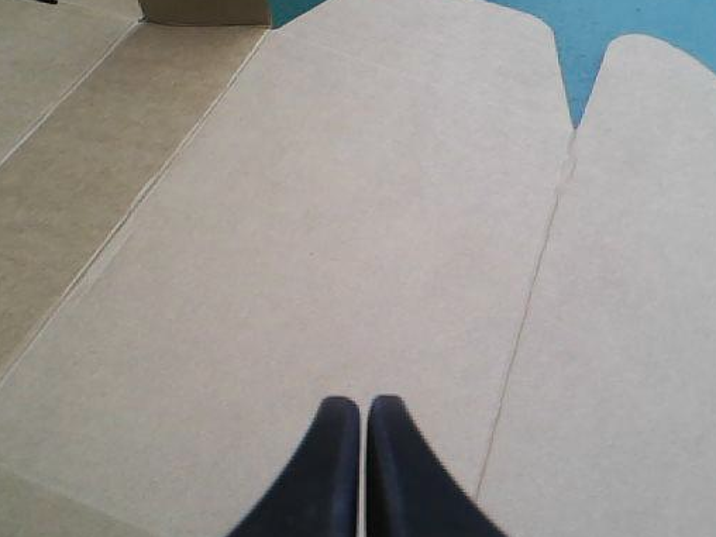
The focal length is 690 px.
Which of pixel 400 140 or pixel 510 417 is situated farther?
pixel 400 140

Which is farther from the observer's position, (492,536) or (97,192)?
(97,192)

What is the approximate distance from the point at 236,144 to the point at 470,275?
0.14m

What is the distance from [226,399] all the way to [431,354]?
3.44 inches

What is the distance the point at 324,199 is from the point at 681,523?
0.677 ft

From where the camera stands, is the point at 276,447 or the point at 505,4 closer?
the point at 276,447

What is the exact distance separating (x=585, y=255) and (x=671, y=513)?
12.0 centimetres

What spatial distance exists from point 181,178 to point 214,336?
0.10m

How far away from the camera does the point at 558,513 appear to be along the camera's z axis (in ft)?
0.84

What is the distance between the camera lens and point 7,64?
0.41 meters

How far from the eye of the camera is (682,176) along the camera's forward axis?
36.5 cm

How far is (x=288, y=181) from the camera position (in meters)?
0.35

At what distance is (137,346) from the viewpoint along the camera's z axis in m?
0.29

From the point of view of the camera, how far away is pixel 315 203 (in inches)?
13.64

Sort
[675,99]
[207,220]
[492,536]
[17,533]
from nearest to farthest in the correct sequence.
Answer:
[492,536], [17,533], [207,220], [675,99]

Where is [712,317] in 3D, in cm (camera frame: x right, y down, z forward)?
(15.7, 2.2, 31.3)

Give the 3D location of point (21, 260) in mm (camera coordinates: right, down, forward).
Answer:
(-154, -4, 319)

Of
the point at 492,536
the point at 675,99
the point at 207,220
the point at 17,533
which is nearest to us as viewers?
the point at 492,536

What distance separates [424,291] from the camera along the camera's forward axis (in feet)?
1.04

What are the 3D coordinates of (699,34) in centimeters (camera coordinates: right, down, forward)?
(21.3, -14.6, 44.0)

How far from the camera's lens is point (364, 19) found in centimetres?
44.3

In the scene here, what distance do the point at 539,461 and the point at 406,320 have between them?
0.259 ft

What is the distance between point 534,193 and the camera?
35.5 centimetres
